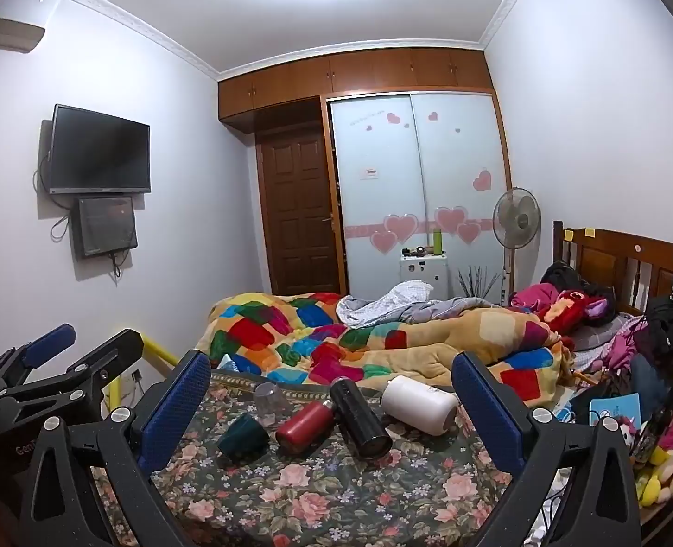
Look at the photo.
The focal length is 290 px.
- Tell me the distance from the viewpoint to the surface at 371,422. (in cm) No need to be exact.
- 44 cm
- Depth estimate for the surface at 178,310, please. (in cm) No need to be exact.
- 174 cm
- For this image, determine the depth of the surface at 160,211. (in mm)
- 1589 mm
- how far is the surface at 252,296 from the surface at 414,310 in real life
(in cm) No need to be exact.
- 72 cm
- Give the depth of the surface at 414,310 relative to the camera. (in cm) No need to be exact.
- 105 cm
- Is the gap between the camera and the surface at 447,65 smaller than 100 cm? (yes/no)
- no
